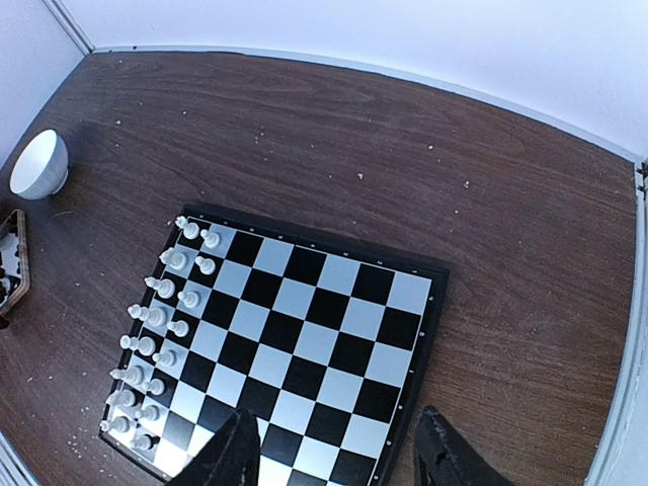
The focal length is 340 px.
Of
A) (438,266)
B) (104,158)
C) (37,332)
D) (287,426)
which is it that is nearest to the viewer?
(287,426)

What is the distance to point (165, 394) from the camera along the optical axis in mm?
280

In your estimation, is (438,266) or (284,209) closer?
(438,266)

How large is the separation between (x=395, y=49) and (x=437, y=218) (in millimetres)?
240

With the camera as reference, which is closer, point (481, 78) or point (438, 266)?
point (438, 266)

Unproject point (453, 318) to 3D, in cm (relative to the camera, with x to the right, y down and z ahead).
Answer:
(11.0, 6.9, 28.9)

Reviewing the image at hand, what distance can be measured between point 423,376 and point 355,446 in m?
0.081

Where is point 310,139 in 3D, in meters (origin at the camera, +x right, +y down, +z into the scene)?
(-0.022, -0.118, 0.386)

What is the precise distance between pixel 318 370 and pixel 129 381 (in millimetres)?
191

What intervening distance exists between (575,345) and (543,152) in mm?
219

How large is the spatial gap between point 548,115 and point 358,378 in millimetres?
388

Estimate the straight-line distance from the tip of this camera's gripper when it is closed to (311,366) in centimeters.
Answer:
19.1

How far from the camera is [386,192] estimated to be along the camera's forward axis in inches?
13.61

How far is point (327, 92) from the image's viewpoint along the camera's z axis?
41.3 cm

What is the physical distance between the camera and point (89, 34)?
59.7cm

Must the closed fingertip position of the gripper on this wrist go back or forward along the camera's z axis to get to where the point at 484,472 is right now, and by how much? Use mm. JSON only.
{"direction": "back", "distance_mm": 37}

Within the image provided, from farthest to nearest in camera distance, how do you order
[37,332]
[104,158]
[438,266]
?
1. [104,158]
2. [37,332]
3. [438,266]

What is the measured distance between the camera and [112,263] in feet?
1.191

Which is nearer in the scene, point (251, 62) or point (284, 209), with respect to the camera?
point (284, 209)

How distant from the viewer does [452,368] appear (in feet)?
0.894

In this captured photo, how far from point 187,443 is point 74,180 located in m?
0.431

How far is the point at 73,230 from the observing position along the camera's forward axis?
1.300 ft

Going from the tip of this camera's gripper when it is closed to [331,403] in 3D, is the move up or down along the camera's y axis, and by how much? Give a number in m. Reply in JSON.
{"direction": "down", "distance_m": 0.079}

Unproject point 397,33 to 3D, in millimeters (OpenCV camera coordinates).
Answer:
(86, -261, 375)

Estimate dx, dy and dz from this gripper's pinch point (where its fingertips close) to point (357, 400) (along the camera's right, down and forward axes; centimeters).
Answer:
(2.2, 7.5, 16.7)

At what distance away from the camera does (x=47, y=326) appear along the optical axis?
0.345 m

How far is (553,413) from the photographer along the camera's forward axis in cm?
23.9
